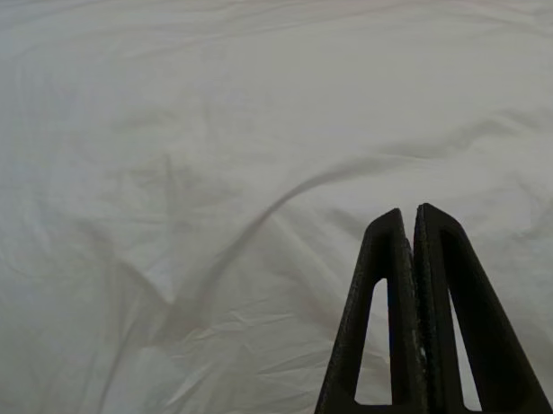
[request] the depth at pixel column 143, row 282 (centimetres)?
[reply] 45.2 centimetres from the camera.
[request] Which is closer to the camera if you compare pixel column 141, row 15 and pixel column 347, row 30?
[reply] Pixel column 347, row 30 is closer.
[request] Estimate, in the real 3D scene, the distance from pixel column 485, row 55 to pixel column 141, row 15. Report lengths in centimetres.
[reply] About 31.5 centimetres apart.
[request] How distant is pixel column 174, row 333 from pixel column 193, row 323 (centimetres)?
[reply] Roughly 2.0 centimetres.
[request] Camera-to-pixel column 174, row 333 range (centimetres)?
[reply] 47.5 centimetres, roughly.
